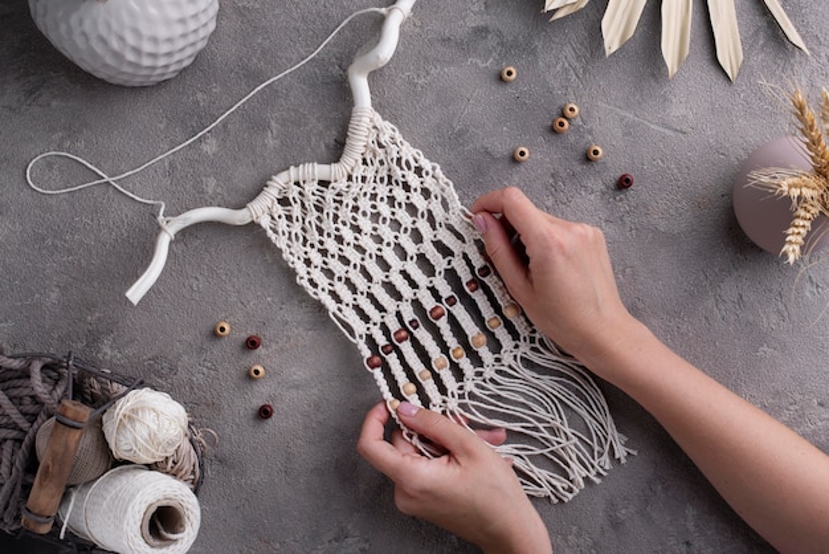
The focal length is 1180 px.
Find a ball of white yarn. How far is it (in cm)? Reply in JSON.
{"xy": [145, 426], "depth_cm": 73.7}
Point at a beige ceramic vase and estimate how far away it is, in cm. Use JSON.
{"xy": [768, 206], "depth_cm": 79.8}
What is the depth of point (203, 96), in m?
0.82
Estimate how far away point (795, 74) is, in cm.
85.2
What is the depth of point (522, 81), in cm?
83.7
